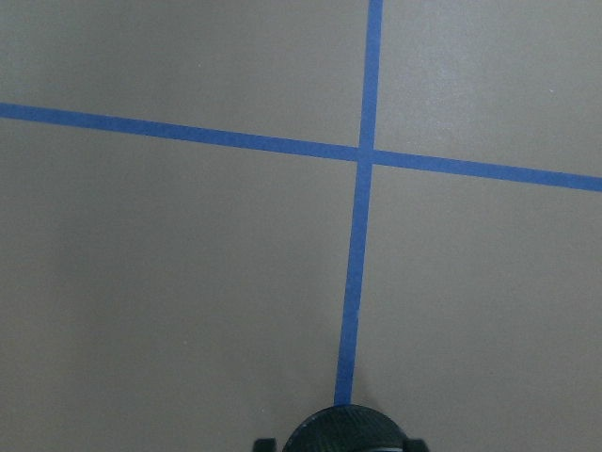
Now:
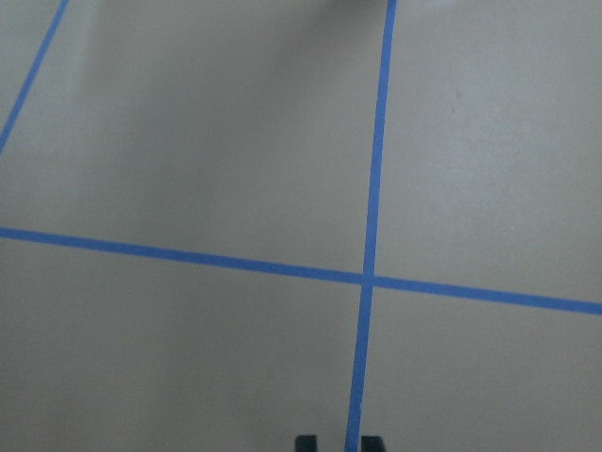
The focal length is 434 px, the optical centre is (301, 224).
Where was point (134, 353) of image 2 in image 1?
[44, 256]
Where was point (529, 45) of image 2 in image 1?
out of view
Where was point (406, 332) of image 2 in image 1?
[416, 222]
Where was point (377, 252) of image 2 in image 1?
[378, 119]
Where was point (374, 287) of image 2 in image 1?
[374, 165]
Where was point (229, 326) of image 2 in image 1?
[177, 217]
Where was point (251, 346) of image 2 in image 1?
[210, 243]
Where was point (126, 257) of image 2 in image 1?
[23, 125]
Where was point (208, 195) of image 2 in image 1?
[140, 39]
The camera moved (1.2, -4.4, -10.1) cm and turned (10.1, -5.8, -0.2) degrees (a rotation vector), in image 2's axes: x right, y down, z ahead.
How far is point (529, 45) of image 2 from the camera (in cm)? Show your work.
Match in image 1: out of view, so can't triangulate
Estimated depth ≈ 47.3 cm
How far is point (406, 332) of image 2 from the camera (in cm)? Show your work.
Match in image 1: (416, 222)
Lens distortion: small
With the camera's turn undone = (416, 222) rotated by (-10.1, 5.8, 0.2) degrees = (467, 301)
Disparity in x = 467 - 406 = 61 px
Pixels from centre = 467 - 301 = 166 px
Depth = (focal length × move right - pixels from centre × move ahead) / disparity = (434 × 1.2 - 166 × (-10.1)) / 61 = (520.8 - (-1676.6)) / 61 = 2197.4 / 61 = 36.0 cm
